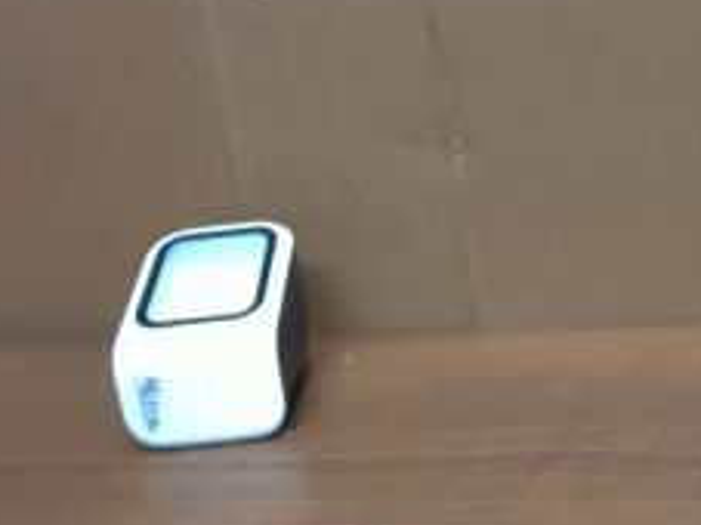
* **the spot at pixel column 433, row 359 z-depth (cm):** 61.9
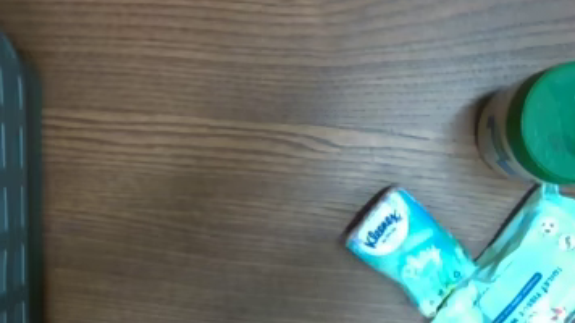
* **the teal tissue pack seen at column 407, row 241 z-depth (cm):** 32.3
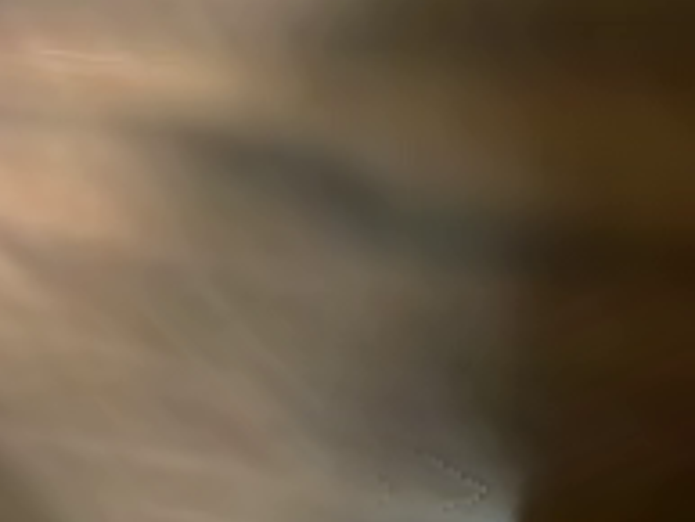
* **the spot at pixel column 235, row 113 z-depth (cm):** 10.0
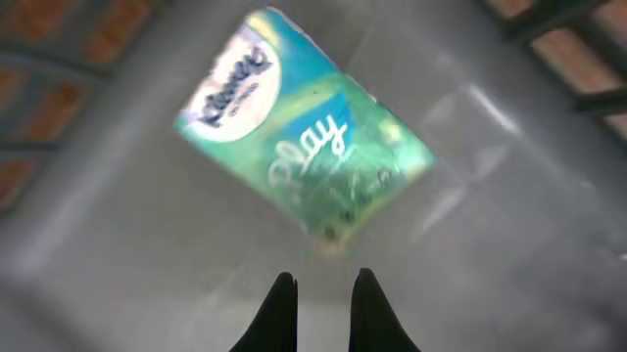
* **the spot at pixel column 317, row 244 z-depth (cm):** 12.8
